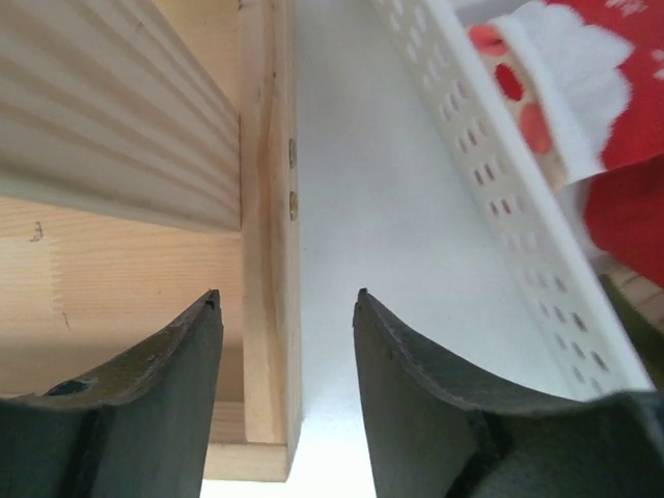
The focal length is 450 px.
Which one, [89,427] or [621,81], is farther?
[621,81]

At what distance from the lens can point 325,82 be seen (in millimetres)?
213

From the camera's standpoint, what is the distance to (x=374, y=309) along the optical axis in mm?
125

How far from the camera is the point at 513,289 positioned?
0.690 feet

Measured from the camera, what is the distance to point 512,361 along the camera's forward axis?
0.210 metres

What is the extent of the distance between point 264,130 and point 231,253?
73 mm

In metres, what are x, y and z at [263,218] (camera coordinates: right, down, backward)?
(-0.025, -0.011, -0.158)

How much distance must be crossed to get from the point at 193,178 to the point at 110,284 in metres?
0.126

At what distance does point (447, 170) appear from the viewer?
0.692 ft

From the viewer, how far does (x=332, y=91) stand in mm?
213

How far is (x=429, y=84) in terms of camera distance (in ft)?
0.656

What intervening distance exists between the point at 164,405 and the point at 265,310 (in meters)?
0.084

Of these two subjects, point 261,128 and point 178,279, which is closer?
point 261,128

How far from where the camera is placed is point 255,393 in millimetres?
161

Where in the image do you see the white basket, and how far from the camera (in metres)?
(498, 206), 0.186 metres

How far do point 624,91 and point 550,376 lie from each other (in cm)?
12.1

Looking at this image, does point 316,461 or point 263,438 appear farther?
point 316,461

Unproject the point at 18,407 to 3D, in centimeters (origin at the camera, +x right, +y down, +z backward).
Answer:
(-2.9, 1.5, -3.9)
